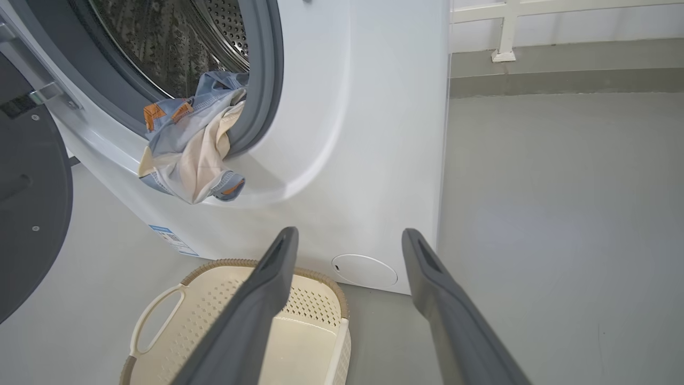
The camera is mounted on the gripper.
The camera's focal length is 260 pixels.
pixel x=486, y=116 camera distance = 73.7 cm
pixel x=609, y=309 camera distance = 35.3 cm
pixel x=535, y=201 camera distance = 51.1 cm
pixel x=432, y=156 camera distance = 22.6 cm
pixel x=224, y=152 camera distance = 30.3 cm
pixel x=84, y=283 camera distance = 62.8 cm
